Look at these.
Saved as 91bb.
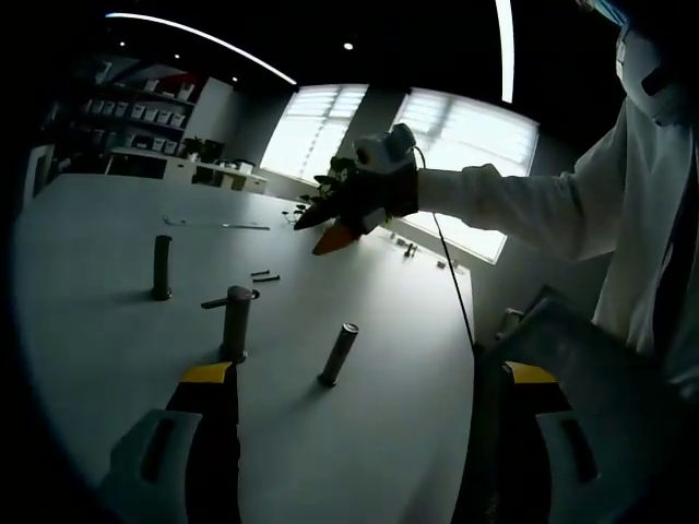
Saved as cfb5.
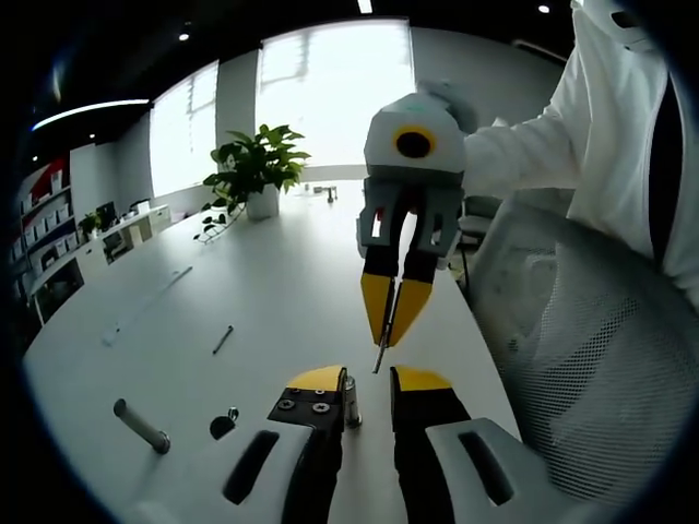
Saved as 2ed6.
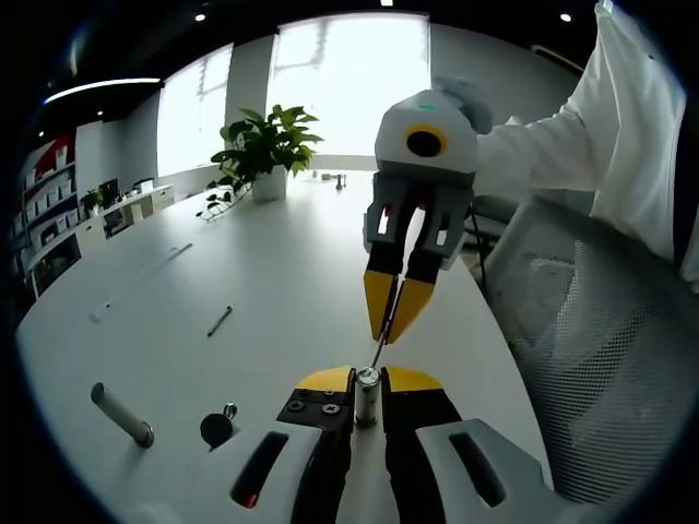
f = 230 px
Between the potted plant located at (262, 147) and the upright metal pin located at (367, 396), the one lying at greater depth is the potted plant.
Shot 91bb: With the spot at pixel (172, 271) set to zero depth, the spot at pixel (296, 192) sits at 309.2 centimetres.
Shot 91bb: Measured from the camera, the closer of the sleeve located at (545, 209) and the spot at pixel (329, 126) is the sleeve located at (545, 209).
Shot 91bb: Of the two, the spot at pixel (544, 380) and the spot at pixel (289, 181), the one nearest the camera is the spot at pixel (544, 380).
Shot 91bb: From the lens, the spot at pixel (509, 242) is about 203.5 centimetres away.
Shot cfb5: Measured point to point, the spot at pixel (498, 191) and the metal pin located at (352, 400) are 25.2 centimetres apart.
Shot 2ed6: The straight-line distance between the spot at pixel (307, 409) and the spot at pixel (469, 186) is 17.8 centimetres.
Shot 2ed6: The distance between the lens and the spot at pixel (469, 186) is 16.0 centimetres.
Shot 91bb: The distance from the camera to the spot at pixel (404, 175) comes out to 28.6 centimetres.
